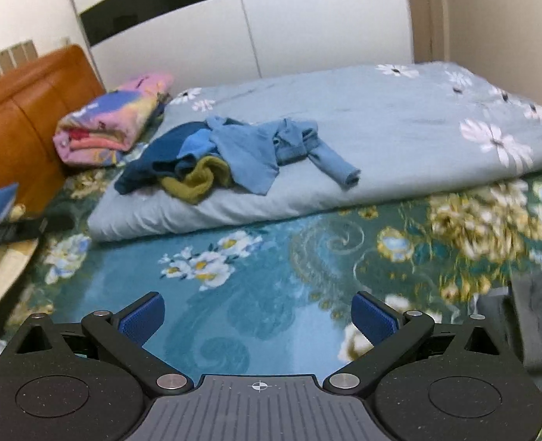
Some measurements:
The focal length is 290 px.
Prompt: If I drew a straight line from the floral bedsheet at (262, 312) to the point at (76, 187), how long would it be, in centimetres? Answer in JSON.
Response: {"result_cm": 100.4}

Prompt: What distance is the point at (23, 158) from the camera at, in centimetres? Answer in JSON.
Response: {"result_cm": 84.5}

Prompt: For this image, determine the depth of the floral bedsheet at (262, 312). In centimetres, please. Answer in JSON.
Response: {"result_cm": 47.2}

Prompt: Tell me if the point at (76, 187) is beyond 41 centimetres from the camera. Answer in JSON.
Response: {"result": true}

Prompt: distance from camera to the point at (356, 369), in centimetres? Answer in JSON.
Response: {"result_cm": 6.1}

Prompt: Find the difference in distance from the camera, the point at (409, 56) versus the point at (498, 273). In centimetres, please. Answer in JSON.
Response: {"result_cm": 114.2}

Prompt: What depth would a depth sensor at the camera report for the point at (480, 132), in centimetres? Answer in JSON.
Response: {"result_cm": 63.9}

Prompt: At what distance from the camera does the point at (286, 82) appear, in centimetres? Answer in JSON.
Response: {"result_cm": 126.9}

